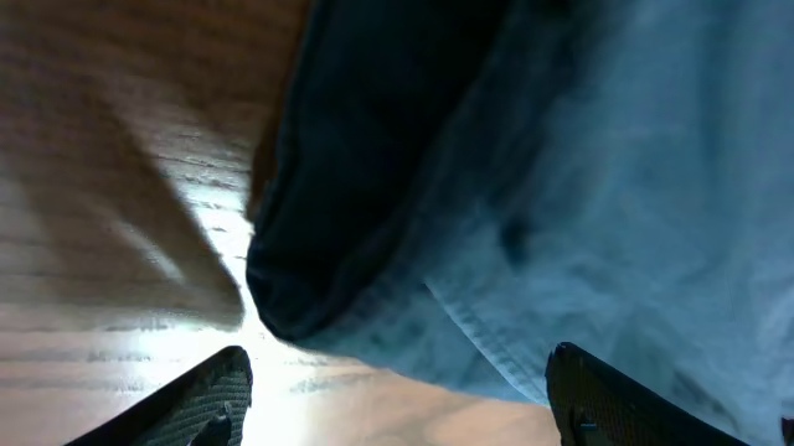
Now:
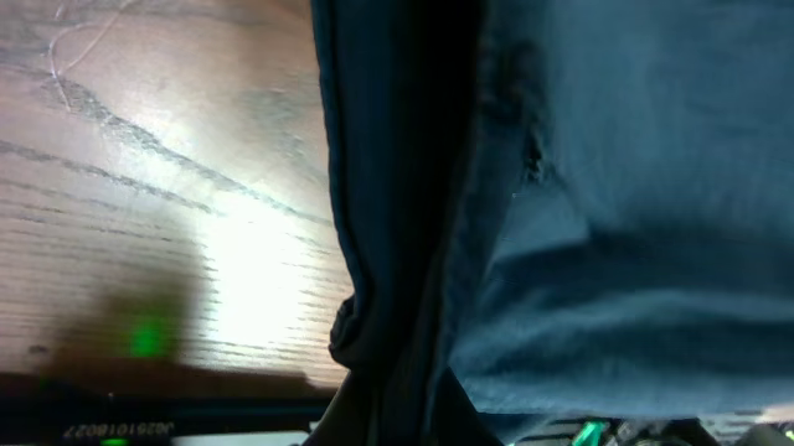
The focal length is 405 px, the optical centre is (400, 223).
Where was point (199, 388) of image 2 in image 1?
out of view
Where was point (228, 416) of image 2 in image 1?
out of view
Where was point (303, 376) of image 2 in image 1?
out of view
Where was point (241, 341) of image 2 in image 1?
out of view
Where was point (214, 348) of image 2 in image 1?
out of view
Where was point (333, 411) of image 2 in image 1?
on the gripper
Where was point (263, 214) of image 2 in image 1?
out of view
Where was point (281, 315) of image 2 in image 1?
out of view
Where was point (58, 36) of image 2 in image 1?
out of view
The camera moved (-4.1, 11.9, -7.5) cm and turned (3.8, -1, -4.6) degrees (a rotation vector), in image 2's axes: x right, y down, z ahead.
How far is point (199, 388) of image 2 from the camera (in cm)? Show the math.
Same point in image 1: out of view, so can't triangulate
Depth ≈ 23.2 cm
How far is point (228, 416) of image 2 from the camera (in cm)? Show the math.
Same point in image 1: out of view, so can't triangulate
Depth ≈ 23.2 cm
